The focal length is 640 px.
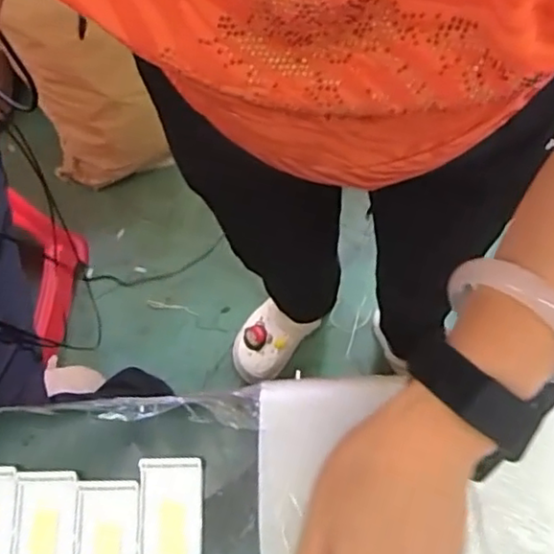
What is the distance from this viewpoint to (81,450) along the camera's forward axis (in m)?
0.408

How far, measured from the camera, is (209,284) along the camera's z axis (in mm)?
1221

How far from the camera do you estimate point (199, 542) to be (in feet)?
1.291

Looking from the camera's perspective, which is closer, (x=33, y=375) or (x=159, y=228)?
(x=33, y=375)

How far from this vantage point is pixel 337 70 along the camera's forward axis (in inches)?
10.50

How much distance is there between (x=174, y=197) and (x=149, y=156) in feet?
0.334

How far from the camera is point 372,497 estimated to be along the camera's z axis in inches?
11.43

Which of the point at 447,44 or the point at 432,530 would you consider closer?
the point at 447,44

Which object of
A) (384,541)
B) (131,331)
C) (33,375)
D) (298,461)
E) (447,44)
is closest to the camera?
(447,44)

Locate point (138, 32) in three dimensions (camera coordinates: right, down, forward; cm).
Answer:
(-5.5, -9.7, 25.1)

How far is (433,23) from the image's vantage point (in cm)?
24.2

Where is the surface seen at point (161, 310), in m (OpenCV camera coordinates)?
(-0.220, 0.062, 1.208)

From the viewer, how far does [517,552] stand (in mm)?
382

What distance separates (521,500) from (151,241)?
95.6 cm

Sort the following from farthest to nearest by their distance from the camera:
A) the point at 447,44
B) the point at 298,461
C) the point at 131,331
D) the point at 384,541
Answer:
the point at 131,331, the point at 298,461, the point at 384,541, the point at 447,44

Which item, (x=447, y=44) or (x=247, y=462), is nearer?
(x=447, y=44)

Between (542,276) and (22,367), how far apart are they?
1.789ft

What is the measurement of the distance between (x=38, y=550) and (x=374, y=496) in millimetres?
228

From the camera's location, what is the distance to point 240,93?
10.67 inches

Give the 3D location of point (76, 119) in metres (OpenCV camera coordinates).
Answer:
(-0.370, -0.290, 1.161)

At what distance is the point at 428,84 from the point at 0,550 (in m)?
0.366

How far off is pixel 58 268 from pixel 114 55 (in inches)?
14.98

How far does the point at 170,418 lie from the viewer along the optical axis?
0.415 metres
